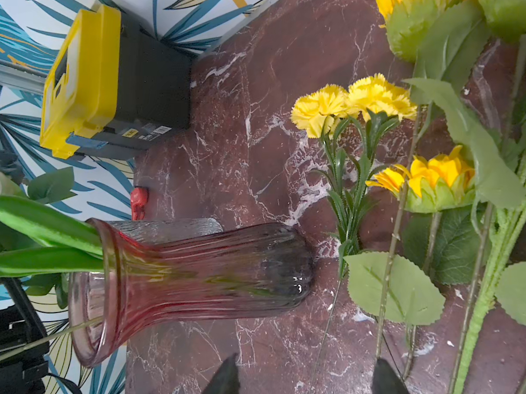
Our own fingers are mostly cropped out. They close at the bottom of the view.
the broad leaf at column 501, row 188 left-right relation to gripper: right
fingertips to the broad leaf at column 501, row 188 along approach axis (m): 0.106
